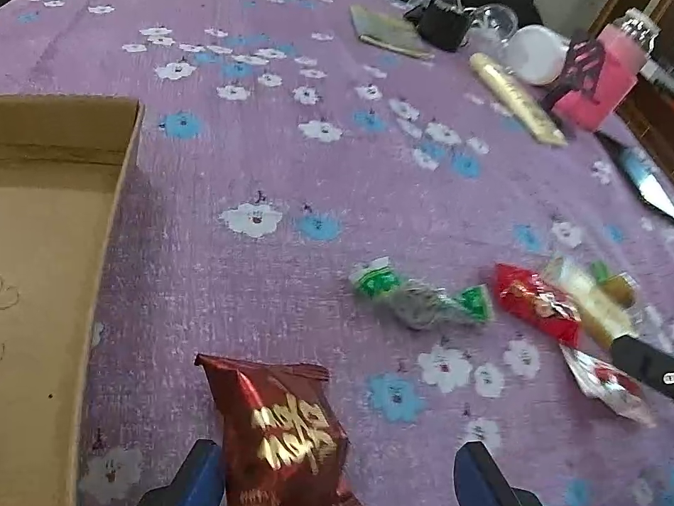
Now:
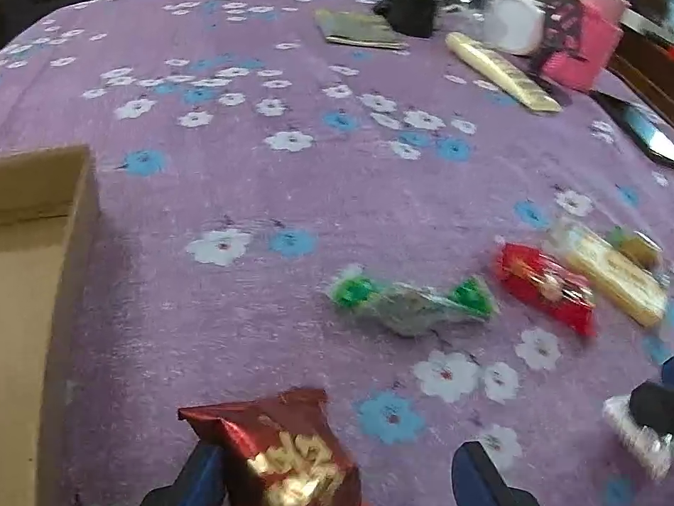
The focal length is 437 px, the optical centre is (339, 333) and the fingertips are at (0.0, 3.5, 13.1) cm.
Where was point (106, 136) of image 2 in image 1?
[143, 93]
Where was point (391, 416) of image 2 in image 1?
[394, 395]
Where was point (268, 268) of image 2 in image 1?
[296, 247]
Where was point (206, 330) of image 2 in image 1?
[234, 294]
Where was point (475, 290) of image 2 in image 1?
[478, 297]
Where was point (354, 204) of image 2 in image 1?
[376, 201]
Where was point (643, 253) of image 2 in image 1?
[623, 292]
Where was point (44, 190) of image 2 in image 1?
[91, 135]
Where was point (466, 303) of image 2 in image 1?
[470, 307]
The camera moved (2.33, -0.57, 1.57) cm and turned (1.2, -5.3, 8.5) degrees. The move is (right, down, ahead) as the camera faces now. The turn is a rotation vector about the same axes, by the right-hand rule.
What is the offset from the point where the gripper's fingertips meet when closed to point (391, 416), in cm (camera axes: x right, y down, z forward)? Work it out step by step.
Match in image 1: (394, 395)
Lens distortion: small
With the camera's turn undone = (394, 395) rotated by (-1.2, 5.3, -8.5) degrees = (445, 393)
Shift in x = 445 - 391 = 54 px
Pixels from centre = 445 - 339 = 106 px
Depth = (focal length * move right - pixels from centre * move ahead) / shift = (437 * 2.33 - 106 * 1.57) / 54 = (1018.21 - 166.42) / 54 = 851.79 / 54 = 15.8 cm
Right of the camera = (x - centre x) * depth / focal length = (391 - 339) * 15.8 / 437 = 1.9 cm
Down from the camera = (y - centre y) * depth / focal length = (416 - 333) * 15.8 / 437 = 3.0 cm
From the fingertips = (right, down, depth) - fingertips = (1.9, 3.0, 15.8) - (0.0, 3.5, 13.1) = (1.9, -0.5, 2.7) cm
Would the fingertips close on that exact spot? no
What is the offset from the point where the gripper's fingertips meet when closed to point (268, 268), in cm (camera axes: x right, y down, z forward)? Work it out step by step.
Match in image 1: (296, 247)
Lens distortion: small
With the camera's turn undone = (296, 247) rotated by (-1.2, 5.3, -8.5) degrees = (325, 261)
Shift in x = 325 - 268 = 57 px
Pixels from centre = 325 - 339 = -14 px
Depth = (focal length * move right - pixels from centre * move ahead) / shift = (437 * 2.33 - (-14) * 1.57) / 57 = (1018.21 - (-21.98)) / 57 = 1040.19 / 57 = 18.2 cm
Right of the camera = (x - centre x) * depth / focal length = (268 - 339) * 18.2 / 437 = -3.0 cm
Down from the camera = (y - centre y) * depth / focal length = (268 - 333) * 18.2 / 437 = -2.7 cm
From the fingertips = (right, down, depth) - fingertips = (-3.0, -2.7, 18.2) - (0.0, 3.5, 13.1) = (-3.0, -6.2, 5.1) cm
Would the fingertips close on that exact spot? no
